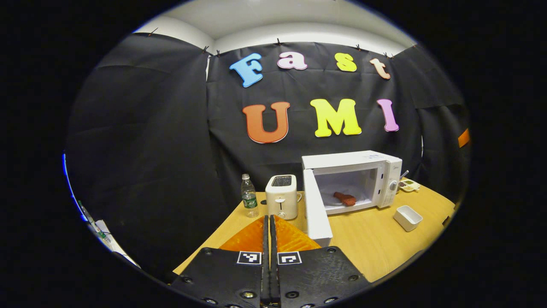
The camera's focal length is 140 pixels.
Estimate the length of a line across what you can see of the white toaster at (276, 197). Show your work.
Real size ≈ 11.1 cm
Edge pixels: (266, 197), (297, 197)
Size in pixels = 297 - 266 = 31 px
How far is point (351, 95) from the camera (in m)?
0.760
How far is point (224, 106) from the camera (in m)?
0.795
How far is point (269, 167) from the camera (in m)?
0.831
